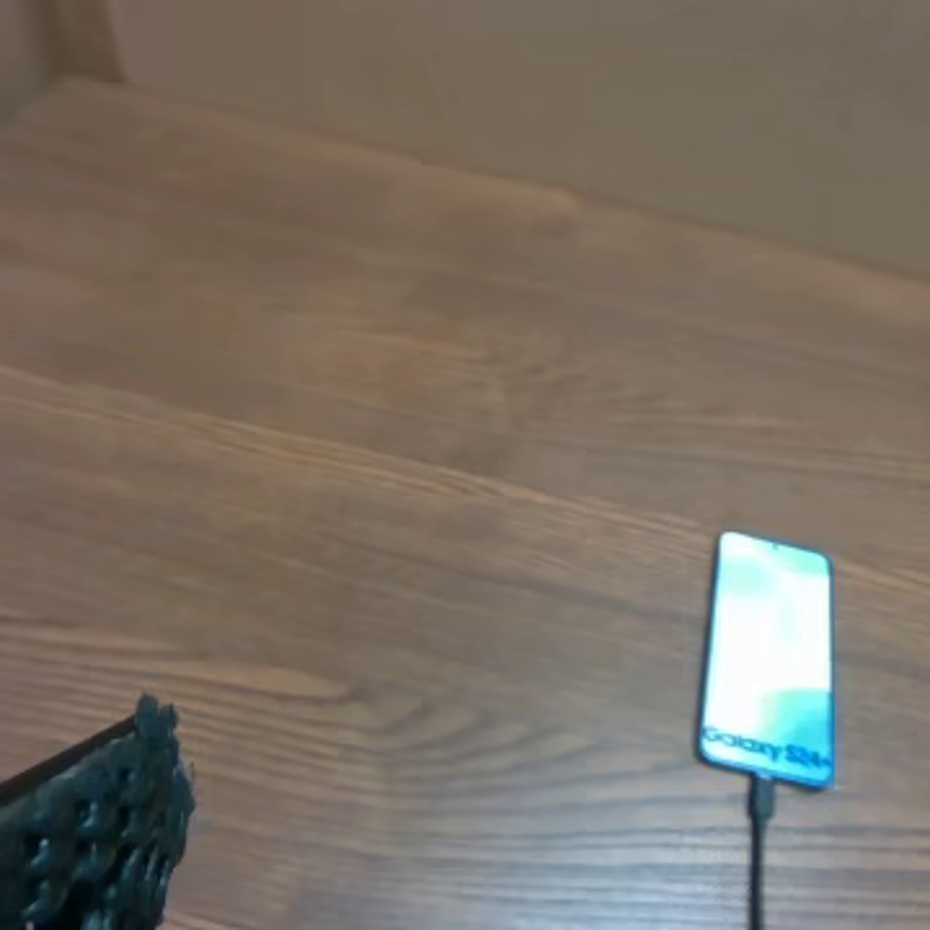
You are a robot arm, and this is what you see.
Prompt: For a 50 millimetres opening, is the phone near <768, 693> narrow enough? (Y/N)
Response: N

